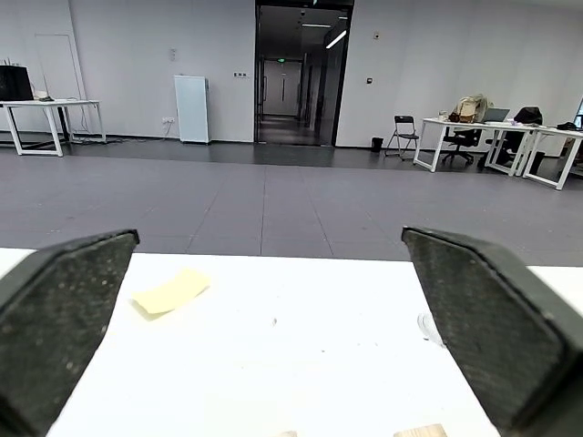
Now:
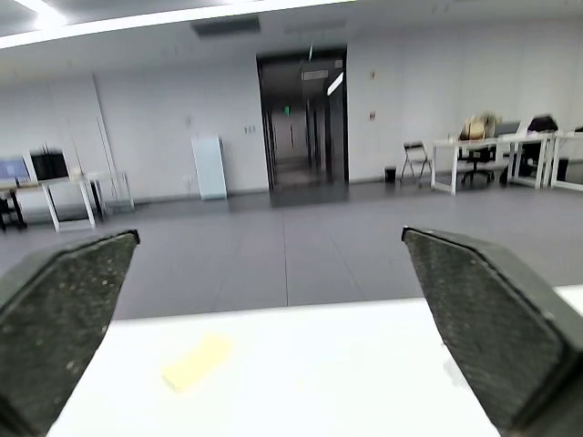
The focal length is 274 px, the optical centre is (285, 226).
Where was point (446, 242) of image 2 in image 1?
on the gripper
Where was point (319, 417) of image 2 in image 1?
[296, 348]
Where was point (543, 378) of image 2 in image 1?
on the gripper
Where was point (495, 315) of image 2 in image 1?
on the gripper
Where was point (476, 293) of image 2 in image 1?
on the gripper
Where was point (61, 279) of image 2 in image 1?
on the gripper
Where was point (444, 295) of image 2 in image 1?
on the gripper
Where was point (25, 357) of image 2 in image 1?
on the gripper
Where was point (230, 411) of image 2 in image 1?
[206, 337]
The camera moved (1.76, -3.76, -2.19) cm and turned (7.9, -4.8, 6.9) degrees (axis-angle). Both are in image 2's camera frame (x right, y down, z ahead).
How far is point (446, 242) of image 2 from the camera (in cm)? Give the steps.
Match in image 1: it moves with the camera, so can't triangulate
Depth by eye ≈ 7.5 cm
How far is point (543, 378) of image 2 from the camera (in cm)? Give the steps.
Match in image 1: it moves with the camera, so can't triangulate
Depth by eye ≈ 4.9 cm
